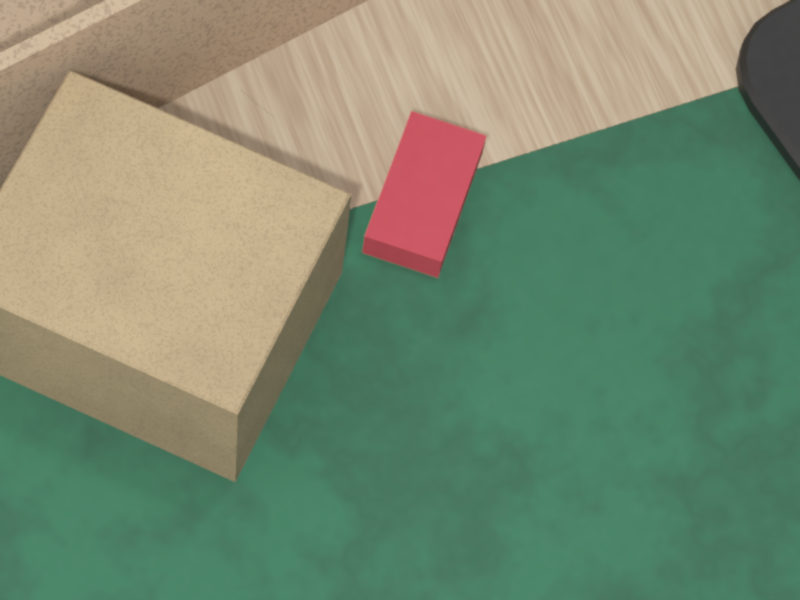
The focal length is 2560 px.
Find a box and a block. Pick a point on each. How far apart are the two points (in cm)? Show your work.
Box: at (161, 272), depth: about 74.9 cm
Block: at (424, 194), depth: about 81.7 cm
Gap across the image: about 8.2 cm
Depth gap = 81.7 - 74.9 = 6.8 cm
Total distance = sqrt(gap across the image^2 + depth gap^2) = sqrt(8.2^2 + 6.8^2) = 10.7 cm
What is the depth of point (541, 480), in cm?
79.6
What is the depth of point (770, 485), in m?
0.80
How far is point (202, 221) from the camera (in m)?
0.76
